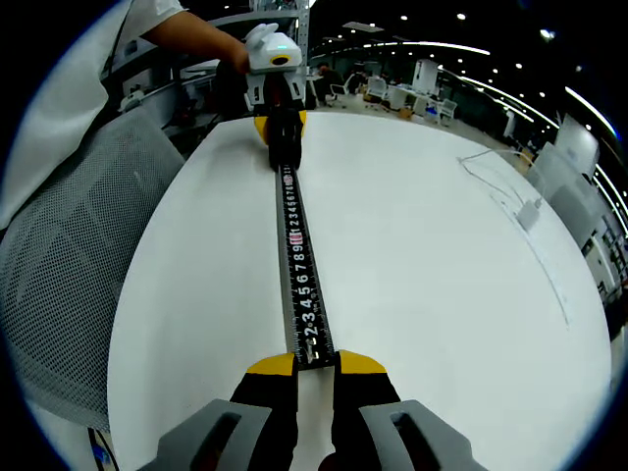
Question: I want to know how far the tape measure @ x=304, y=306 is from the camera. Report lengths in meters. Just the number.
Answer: 0.140

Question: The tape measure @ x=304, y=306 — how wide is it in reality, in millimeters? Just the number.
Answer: 28

